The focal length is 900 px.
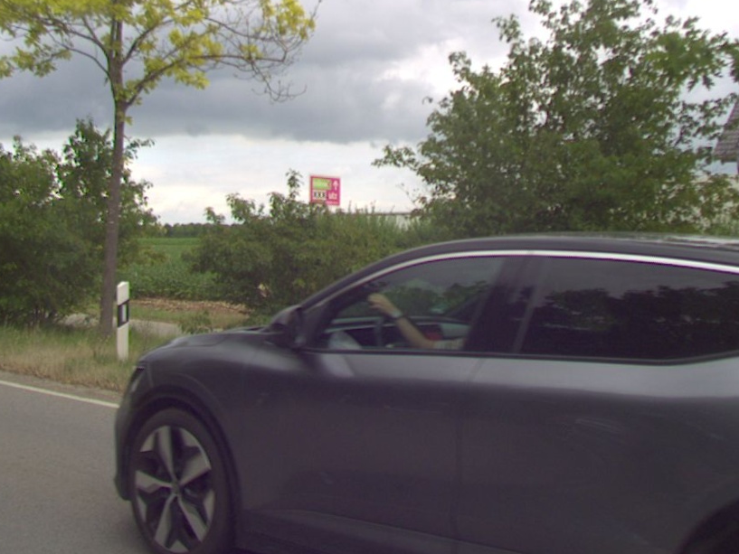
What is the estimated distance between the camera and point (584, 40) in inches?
342

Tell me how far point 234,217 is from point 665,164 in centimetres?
493

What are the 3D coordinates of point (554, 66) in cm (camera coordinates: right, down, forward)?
(169, -188, 823)

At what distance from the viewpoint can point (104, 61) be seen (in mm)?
11860

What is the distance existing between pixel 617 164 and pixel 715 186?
2098 mm

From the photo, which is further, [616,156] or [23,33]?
[23,33]

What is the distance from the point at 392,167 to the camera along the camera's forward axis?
28.8 feet

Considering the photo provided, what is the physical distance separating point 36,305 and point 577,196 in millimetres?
8544

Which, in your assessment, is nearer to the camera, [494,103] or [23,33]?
[494,103]

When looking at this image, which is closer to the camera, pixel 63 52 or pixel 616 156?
pixel 616 156

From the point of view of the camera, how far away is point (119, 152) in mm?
11934

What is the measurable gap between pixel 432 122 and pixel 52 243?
649 centimetres

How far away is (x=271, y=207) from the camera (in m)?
10.4

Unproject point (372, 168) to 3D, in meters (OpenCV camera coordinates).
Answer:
(0.02, -1.05, 8.85)

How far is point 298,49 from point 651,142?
197 inches

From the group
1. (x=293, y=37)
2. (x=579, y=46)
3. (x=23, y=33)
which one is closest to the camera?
(x=579, y=46)

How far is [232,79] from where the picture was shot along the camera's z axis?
12.5m

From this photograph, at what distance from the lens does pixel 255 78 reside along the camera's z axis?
12.3 meters

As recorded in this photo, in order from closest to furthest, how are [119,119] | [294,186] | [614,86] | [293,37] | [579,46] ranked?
[579,46] → [614,86] → [294,186] → [119,119] → [293,37]

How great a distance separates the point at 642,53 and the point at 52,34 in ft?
24.0

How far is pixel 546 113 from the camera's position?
8466 mm

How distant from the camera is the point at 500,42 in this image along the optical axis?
826 centimetres

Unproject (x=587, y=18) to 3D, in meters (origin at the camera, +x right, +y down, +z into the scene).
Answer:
(2.13, -2.47, 8.78)
